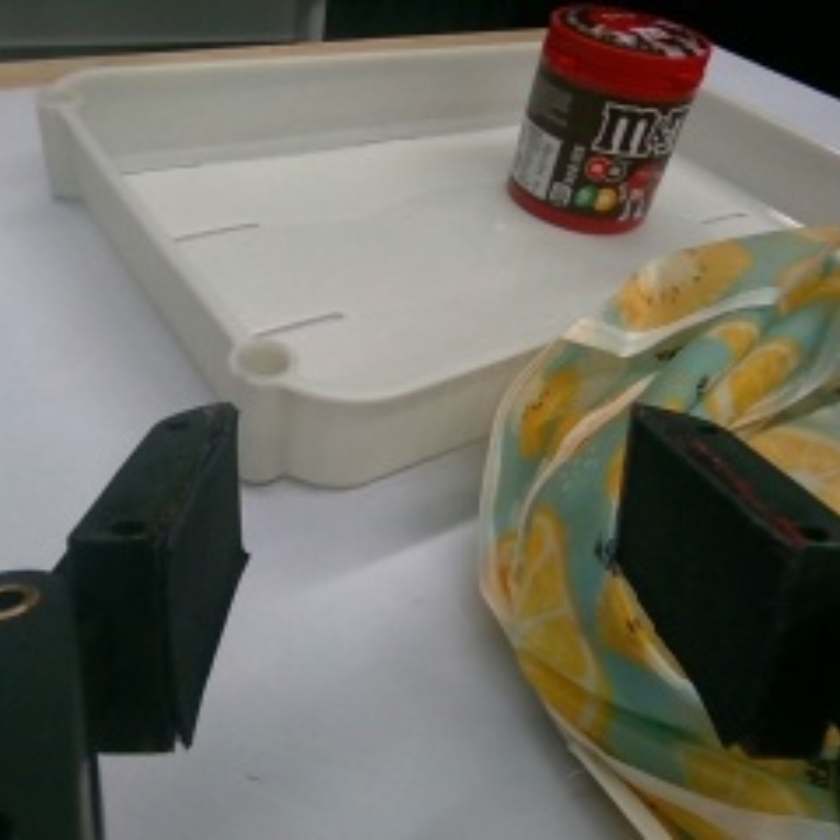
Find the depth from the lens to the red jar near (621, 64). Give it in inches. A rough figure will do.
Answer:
11 in.
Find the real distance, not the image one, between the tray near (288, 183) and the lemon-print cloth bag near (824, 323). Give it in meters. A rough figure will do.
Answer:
0.22 m.
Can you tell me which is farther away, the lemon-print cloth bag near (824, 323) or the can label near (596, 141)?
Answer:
The can label.
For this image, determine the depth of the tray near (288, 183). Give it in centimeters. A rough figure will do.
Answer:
33 cm.
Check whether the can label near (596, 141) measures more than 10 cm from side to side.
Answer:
No.
